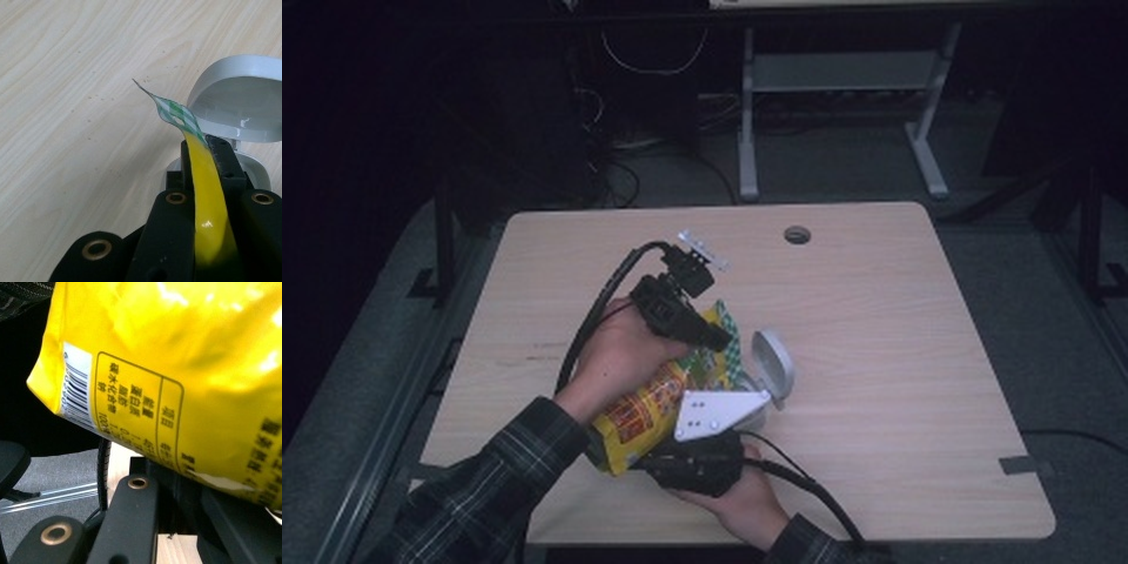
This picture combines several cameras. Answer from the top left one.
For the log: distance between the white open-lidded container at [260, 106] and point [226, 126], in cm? 3.3 cm
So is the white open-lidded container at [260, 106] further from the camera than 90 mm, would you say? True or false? true
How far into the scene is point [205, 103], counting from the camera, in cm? 15.1 cm
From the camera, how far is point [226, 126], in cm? 17.2 cm
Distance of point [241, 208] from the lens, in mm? 69 mm
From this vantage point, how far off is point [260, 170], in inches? 6.9 in
